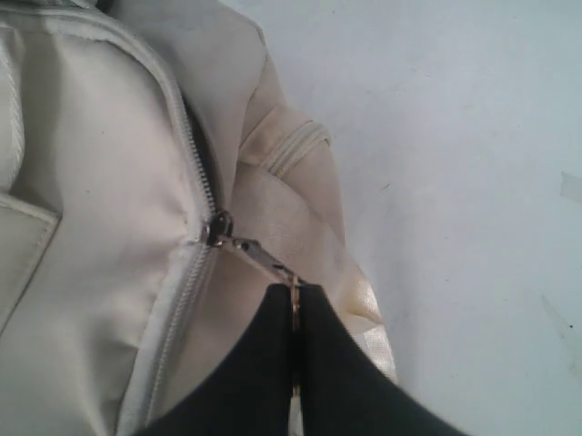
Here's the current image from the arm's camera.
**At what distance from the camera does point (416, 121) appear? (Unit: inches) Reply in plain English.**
The range from the camera to point (416, 121) is 14 inches.

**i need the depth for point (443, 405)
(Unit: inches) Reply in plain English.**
The image puts point (443, 405) at a depth of 10 inches.

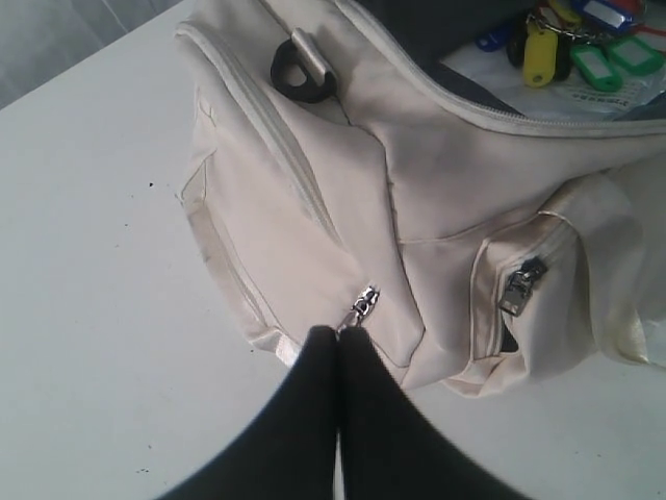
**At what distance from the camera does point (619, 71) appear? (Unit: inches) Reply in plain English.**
The range from the camera to point (619, 71) is 15 inches.

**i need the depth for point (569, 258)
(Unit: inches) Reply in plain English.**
The image puts point (569, 258) at a depth of 9 inches.

